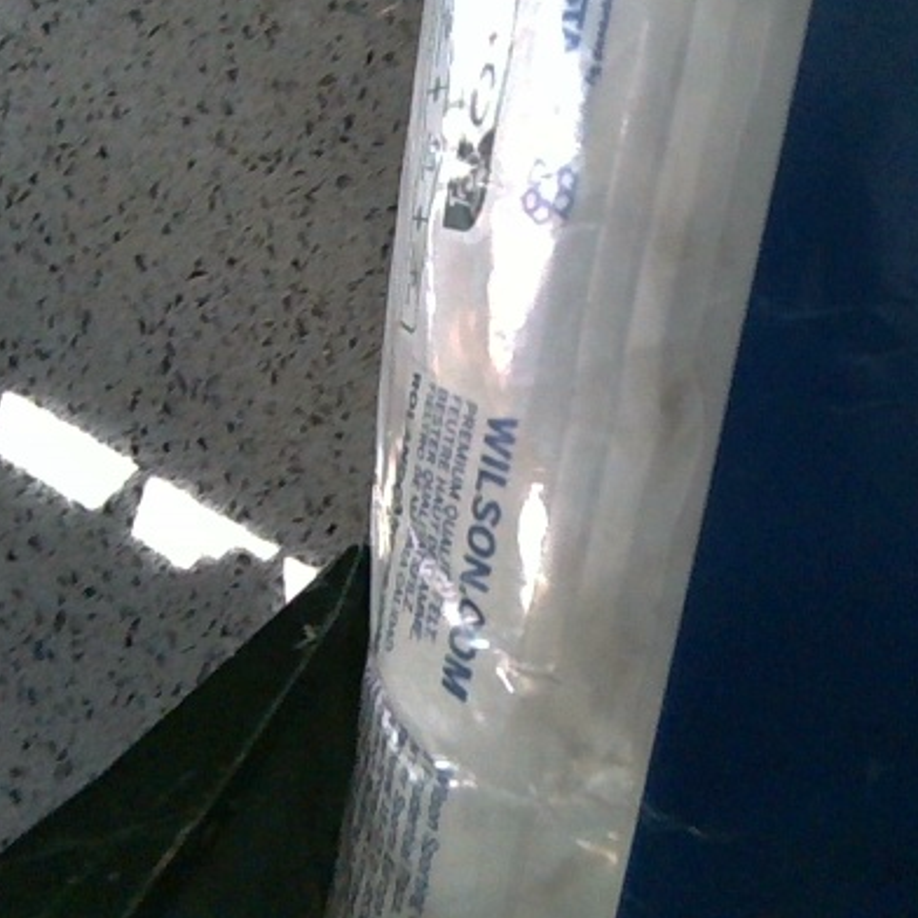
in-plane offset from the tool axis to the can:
Right: 1.0 centimetres; up: 5.3 centimetres.
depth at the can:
6.2 centimetres.
